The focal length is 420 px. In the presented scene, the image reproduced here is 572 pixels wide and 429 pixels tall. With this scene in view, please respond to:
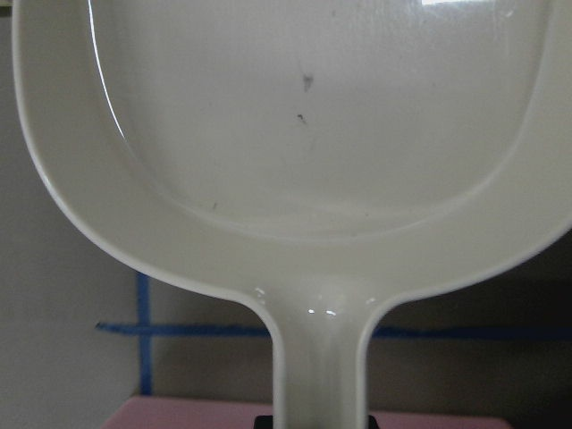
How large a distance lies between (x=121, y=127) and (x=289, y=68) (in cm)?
8.2

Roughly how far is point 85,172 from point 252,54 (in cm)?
9.0

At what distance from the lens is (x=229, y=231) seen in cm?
18.7

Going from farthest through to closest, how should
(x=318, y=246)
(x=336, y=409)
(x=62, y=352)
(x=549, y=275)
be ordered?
(x=62, y=352), (x=549, y=275), (x=318, y=246), (x=336, y=409)

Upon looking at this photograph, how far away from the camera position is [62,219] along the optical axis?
32.4 centimetres

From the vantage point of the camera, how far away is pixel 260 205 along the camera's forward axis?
0.632 feet

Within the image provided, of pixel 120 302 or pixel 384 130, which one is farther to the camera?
pixel 120 302

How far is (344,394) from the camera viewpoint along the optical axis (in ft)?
0.472

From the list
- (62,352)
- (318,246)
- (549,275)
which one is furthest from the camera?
(62,352)

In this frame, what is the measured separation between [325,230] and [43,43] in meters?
0.144

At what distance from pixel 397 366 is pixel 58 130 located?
0.277 metres

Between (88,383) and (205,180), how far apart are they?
0.242 metres

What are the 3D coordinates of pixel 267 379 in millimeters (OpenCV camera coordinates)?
(-15, 127, 326)

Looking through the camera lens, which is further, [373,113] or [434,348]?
[434,348]

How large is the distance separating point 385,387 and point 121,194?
0.249 metres

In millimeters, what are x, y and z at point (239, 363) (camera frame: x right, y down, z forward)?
(-36, 115, 326)

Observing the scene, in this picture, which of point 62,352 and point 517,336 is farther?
point 62,352

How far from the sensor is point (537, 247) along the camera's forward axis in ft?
0.492

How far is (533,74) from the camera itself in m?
0.180

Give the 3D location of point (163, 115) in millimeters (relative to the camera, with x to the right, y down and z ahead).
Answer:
(-58, -48, 196)

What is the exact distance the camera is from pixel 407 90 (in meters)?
0.186

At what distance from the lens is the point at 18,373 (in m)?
0.340

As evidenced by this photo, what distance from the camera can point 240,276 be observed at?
0.172 m
